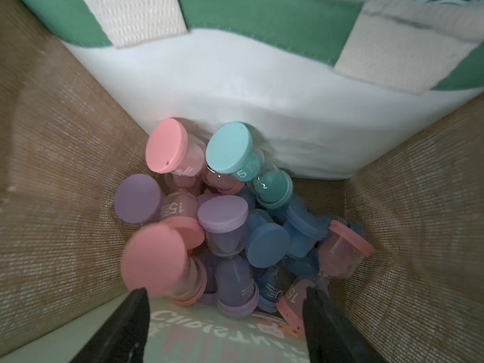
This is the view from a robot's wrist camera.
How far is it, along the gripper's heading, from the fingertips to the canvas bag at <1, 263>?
2.0 cm
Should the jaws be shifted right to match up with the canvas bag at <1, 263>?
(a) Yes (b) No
(b) No
